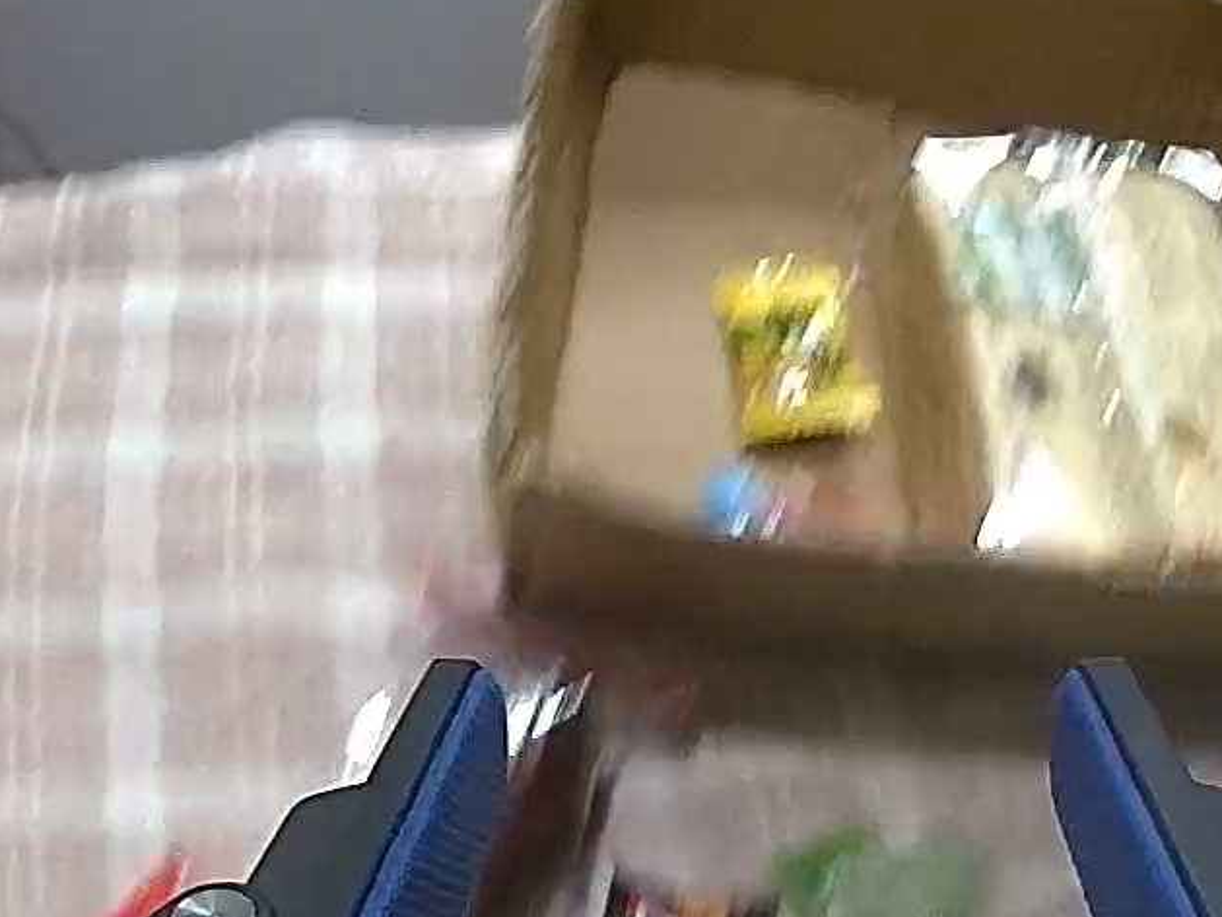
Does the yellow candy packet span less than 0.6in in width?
Nope.
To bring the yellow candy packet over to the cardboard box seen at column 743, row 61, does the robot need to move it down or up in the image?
Up.
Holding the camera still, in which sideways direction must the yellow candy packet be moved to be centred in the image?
Left.
